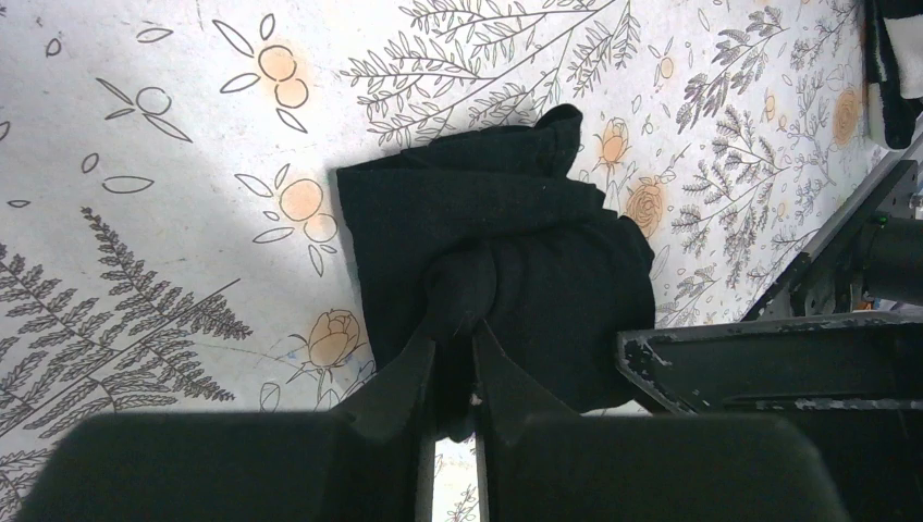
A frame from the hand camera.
Relative to the gripper, the cloth near <489, 239> is on the right.
The image puts the flowery table cover near <191, 108> at a depth of 11.5 cm.
In this image, the flowery table cover near <191, 108> sits on the gripper's left.
Looking through the camera, the cloth near <489, 239> is about 14.8 cm away.
